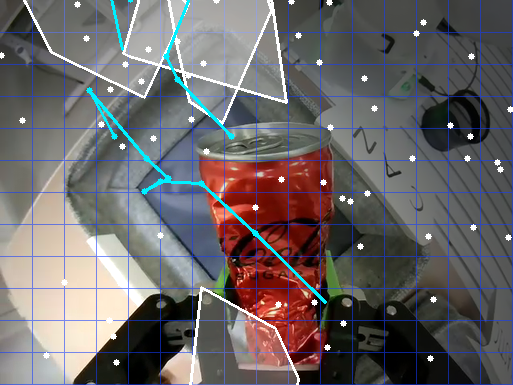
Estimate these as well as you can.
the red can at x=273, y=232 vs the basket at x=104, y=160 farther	The basket.
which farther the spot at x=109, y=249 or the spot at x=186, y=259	The spot at x=186, y=259.
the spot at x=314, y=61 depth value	0.439 metres.
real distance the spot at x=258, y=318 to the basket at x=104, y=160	0.243 metres.
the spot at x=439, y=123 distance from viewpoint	0.364 metres.
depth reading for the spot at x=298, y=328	0.117 metres.
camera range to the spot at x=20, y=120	1.326 metres.
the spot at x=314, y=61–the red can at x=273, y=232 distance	0.425 metres.
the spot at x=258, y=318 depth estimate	0.116 metres.
